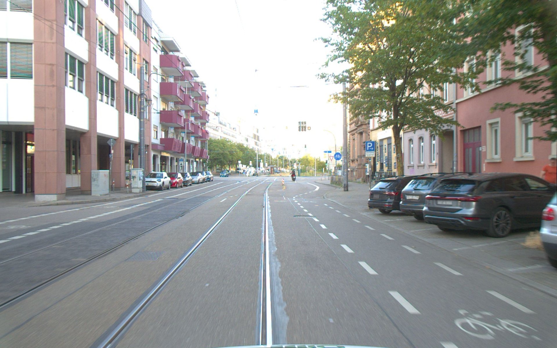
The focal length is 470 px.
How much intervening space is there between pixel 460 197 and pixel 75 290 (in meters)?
8.75

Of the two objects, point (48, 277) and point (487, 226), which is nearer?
point (48, 277)

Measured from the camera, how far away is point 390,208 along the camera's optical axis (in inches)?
681

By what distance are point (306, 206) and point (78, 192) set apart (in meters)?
17.3

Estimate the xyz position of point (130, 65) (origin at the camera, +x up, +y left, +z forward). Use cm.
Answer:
(850, 1287, 3957)

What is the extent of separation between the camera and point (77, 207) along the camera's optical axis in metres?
21.2

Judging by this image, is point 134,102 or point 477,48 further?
point 134,102

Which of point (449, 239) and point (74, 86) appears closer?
point (449, 239)

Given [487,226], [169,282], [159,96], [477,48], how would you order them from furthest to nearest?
[159,96]
[487,226]
[477,48]
[169,282]

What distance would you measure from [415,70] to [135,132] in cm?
2669

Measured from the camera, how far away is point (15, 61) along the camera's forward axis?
24480 mm

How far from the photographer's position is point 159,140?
48168 mm

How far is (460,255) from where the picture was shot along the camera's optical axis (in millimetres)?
9096

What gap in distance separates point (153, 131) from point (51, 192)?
21.7m

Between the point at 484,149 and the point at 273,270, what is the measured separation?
18.8 m

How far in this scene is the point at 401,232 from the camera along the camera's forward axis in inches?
501

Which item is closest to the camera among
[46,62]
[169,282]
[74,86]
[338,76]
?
[169,282]

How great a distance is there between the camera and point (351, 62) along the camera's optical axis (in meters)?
18.4

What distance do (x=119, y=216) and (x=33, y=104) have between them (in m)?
11.8

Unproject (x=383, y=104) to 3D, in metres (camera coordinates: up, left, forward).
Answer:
(2.60, -4.07, 19.07)

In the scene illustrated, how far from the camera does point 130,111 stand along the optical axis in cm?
3932

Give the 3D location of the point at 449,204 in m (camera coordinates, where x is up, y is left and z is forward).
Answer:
(-0.77, -4.07, 11.46)

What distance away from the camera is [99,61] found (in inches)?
1232
